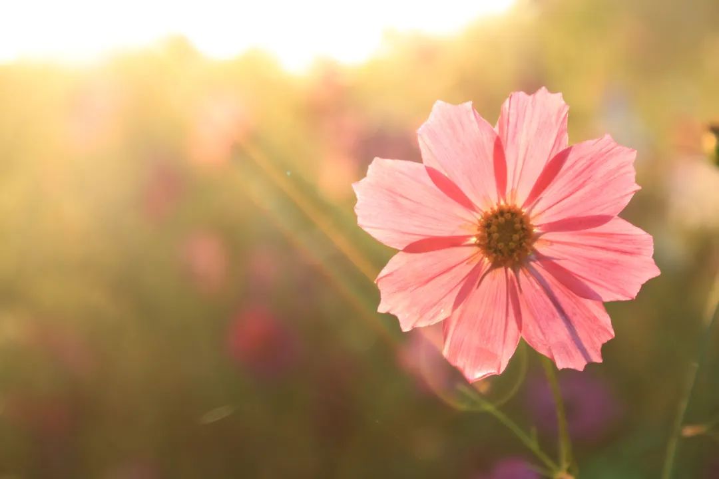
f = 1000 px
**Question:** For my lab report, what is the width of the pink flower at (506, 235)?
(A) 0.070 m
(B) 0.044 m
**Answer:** (A)

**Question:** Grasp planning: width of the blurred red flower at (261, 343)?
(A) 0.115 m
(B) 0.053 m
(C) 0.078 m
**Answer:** (B)

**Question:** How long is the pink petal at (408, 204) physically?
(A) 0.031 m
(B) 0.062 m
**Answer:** (A)

